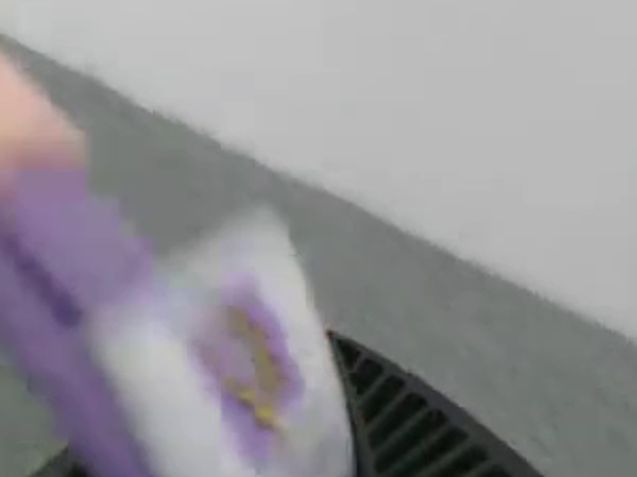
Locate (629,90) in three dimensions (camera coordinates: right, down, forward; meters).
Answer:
(0.161, -0.077, 0.483)

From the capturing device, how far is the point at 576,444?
45.8 centimetres

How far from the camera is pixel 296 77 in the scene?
1.614ft

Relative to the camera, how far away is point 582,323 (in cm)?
55.7

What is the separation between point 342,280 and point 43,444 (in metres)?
0.188

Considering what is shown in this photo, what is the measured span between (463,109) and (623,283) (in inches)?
5.80

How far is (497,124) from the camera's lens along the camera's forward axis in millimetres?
499

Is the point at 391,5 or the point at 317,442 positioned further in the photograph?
the point at 391,5

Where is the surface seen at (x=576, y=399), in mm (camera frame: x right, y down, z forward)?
(132, 82, 489)

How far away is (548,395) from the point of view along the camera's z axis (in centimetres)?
48.1

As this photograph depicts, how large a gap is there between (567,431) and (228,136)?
0.230 m

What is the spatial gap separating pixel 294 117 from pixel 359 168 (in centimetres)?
4.6

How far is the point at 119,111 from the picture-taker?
497 mm

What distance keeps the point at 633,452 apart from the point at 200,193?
25.0 cm

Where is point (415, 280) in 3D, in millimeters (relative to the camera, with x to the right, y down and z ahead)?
(51, 22, 505)

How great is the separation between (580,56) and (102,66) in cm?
24.5

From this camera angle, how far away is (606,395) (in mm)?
508

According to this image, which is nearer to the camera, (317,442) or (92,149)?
(317,442)

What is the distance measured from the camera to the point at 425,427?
0.108m

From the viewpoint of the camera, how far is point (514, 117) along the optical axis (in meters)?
0.496
